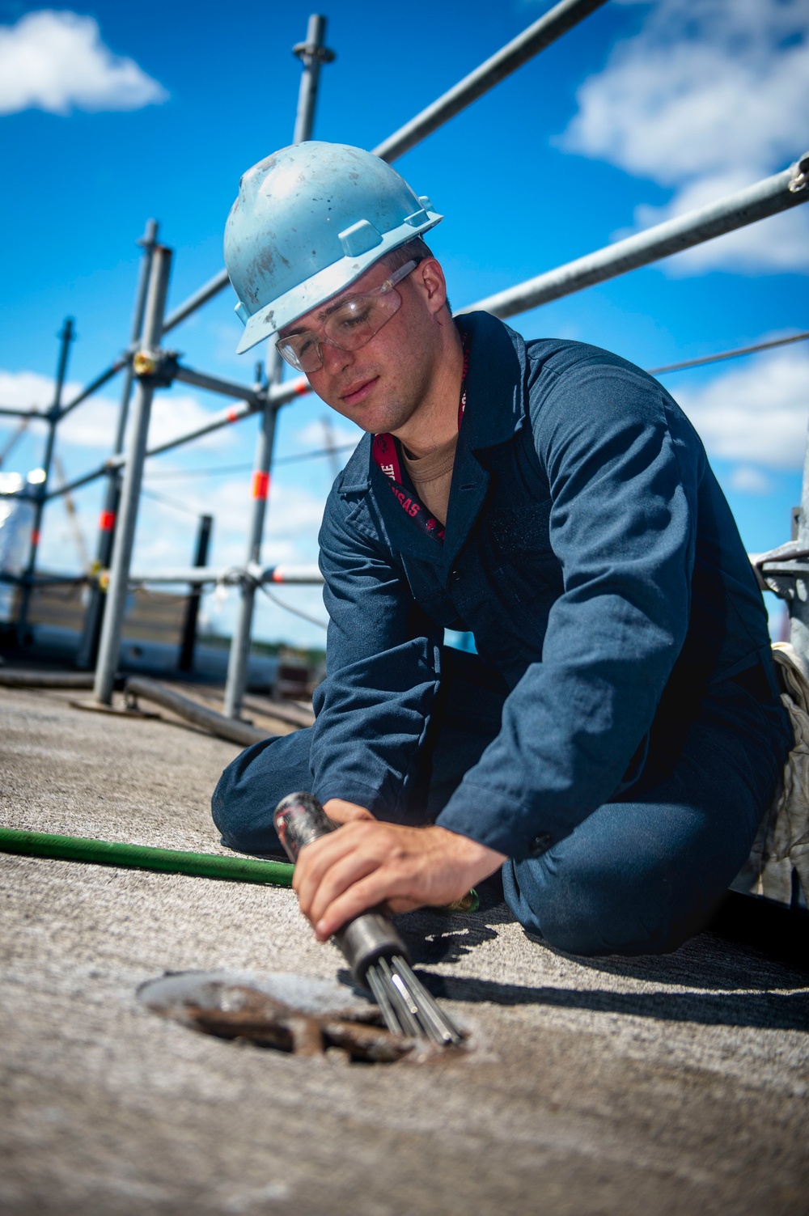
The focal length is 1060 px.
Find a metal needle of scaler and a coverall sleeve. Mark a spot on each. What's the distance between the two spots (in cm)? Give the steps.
Metal needle of scaler: pixel (429, 1002), depth: about 90.4 cm
Coverall sleeve: pixel (595, 613), depth: about 97.8 cm
Offset across the image: about 36.5 cm
Depth offset = 97.8 - 90.4 = 7.4 cm
Distance = sqrt(offset across the image^2 + depth offset^2) = sqrt(36.5^2 + 7.4^2) = 37.2 cm
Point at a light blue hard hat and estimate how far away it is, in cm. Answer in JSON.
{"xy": [313, 230], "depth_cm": 134.8}
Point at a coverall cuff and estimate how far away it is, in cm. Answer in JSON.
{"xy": [497, 821], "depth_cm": 93.4}
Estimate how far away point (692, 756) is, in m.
1.209
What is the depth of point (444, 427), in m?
1.416
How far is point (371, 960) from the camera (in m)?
0.920
